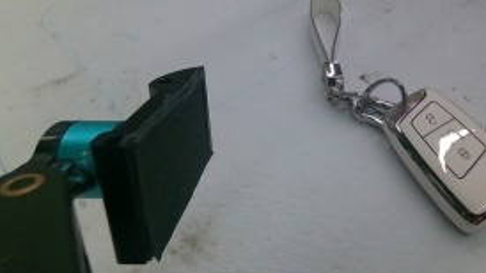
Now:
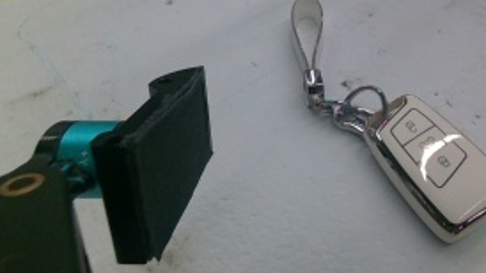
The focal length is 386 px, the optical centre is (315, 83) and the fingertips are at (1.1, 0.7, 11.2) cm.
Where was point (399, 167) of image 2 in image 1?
[420, 158]
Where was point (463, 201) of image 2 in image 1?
[484, 192]
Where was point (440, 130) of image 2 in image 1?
[460, 123]
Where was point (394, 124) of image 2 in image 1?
[414, 117]
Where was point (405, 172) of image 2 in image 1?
[425, 164]
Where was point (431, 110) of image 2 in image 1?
[451, 103]
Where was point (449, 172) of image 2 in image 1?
[469, 164]
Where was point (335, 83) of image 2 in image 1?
[353, 77]
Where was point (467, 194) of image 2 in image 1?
out of view
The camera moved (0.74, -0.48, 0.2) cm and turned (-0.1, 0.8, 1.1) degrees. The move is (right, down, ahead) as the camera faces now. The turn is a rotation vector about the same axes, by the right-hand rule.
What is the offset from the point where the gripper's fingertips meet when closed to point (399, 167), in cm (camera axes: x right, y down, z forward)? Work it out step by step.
Match in image 1: (420, 158)
Lens distortion: small
Corrected for the turn = (420, 158) rotated by (0.1, -0.8, -1.1) degrees = (416, 155)
Disparity in x = 416 - 399 = 17 px
Pixels from centre = 416 - 315 = 101 px
Depth = (focal length · move right - pixels from centre · move ahead) / disparity = (386 · 0.74 - 101 · 0.2) / 17 = (285.64 - 20.2) / 17 = 265.44 / 17 = 15.6 cm
Right of the camera = (x - centre x) · depth / focal length = (399 - 315) · 15.6 / 386 = 3.4 cm
Down from the camera = (y - centre y) · depth / focal length = (167 - 83) · 15.6 / 386 = 3.4 cm
From the fingertips = (right, down, depth) - fingertips = (3.4, 3.4, 15.6) - (1.1, 0.7, 11.2) = (2.3, 2.7, 4.4) cm
Between the fingers? no
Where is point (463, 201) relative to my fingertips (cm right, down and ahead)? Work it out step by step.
Match in image 1: (484, 192)
Lens distortion: small
Corrected for the turn = (484, 192) rotated by (0.1, -0.8, -1.1) degrees = (480, 187)
Disparity in x = 480 - 463 = 17 px
Pixels from centre = 480 - 315 = 165 px
Depth = (focal length · move right - pixels from centre · move ahead) / disparity = (386 · 0.74 - 165 · 0.2) / 17 = (285.64 - 33) / 17 = 252.64 / 17 = 14.9 cm
Right of the camera = (x - centre x) · depth / focal length = (463 - 315) · 14.9 / 386 = 5.7 cm
Down from the camera = (y - centre y) · depth / focal length = (201 - 83) · 14.9 / 386 = 4.6 cm
From the fingertips = (right, down, depth) - fingertips = (5.7, 4.6, 14.9) - (1.1, 0.7, 11.2) = (4.6, 3.9, 3.7) cm
Between the fingers? no
